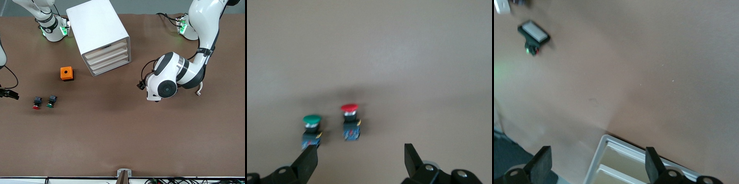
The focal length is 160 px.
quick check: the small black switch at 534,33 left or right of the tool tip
left
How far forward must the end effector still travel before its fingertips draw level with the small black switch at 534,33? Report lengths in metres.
0.145 m
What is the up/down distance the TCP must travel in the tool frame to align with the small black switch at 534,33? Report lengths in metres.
up: 0.165 m
